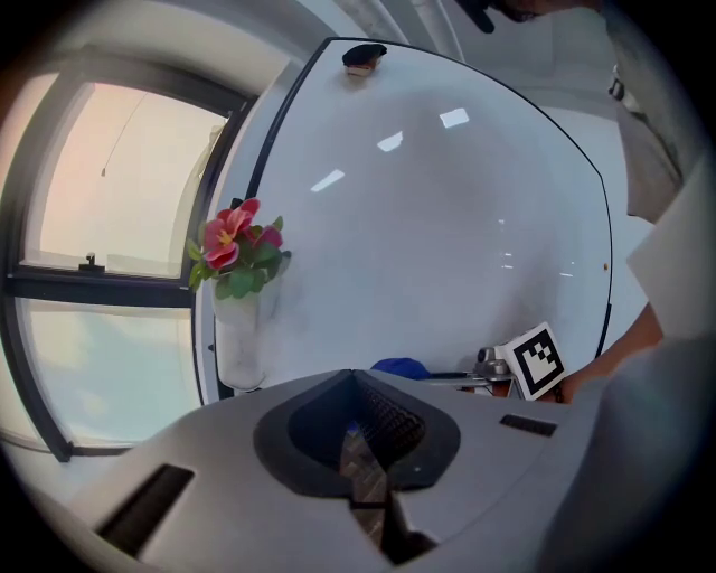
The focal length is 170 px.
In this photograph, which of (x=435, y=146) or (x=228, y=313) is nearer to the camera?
(x=228, y=313)

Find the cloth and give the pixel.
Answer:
(402, 366)

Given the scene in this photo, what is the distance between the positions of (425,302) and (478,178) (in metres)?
0.246

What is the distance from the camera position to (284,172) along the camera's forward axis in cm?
23.5

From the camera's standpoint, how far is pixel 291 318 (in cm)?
24.7

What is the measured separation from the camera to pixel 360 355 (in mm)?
250

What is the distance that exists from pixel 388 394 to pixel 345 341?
0.181 metres

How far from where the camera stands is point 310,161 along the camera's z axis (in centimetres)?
23.4

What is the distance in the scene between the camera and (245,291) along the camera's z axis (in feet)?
0.423

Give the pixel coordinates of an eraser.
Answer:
(364,56)

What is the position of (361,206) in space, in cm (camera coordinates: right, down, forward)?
(0.8, -11.9, 23.6)

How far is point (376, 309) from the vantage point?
245 millimetres

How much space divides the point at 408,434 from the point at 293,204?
290 millimetres

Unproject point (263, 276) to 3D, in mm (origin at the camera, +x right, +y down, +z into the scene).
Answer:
(-85, -9, 142)

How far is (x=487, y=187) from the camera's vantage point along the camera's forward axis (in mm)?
233

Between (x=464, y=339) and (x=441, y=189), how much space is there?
0.250 meters

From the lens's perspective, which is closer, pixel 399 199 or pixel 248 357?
pixel 248 357

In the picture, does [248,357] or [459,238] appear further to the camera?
[459,238]

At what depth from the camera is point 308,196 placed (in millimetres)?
237
